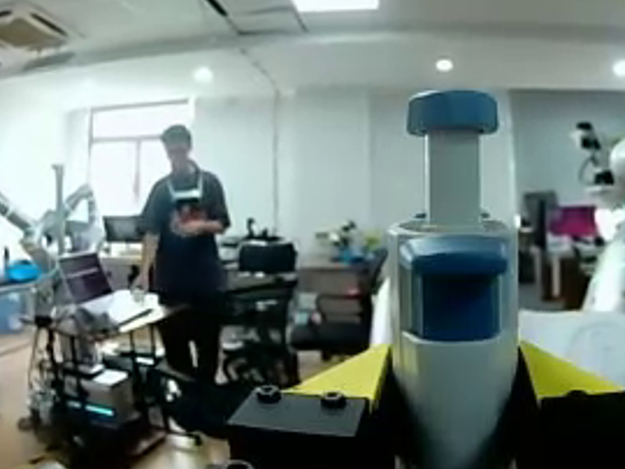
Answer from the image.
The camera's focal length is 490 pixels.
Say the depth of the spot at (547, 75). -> 4.40 meters
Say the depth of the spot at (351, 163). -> 5.22 meters
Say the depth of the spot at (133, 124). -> 5.82 meters
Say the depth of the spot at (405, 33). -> 3.60 meters
